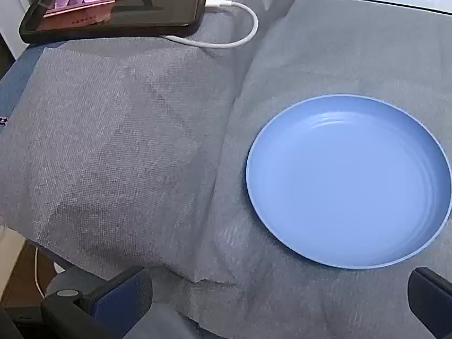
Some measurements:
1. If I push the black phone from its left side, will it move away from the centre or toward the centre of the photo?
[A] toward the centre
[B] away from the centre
[A] toward the centre
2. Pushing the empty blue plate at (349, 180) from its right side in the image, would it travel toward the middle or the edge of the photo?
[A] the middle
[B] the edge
[A] the middle
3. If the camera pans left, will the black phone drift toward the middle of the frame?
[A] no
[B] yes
[B] yes
